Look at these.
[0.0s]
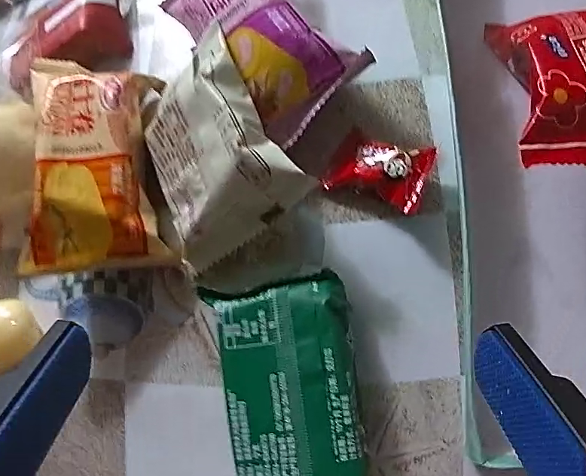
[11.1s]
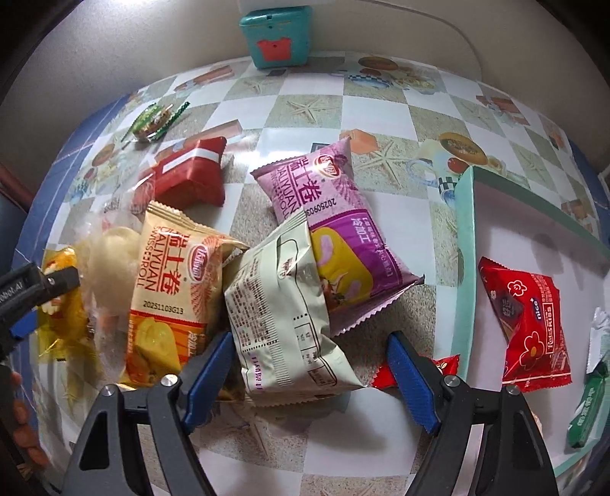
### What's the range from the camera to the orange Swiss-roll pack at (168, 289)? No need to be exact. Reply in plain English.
The scene depth at the orange Swiss-roll pack at (168, 289) is 96 millimetres.

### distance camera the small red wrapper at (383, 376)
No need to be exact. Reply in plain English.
Relative to the camera, the small red wrapper at (383, 376) sits at a depth of 112 millimetres.

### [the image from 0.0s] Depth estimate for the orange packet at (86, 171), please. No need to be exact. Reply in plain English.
The orange packet at (86, 171) is at a depth of 167 millimetres.

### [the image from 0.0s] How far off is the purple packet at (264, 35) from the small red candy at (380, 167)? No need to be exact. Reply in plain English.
The purple packet at (264, 35) lies at a distance from the small red candy at (380, 167) of about 67 millimetres.

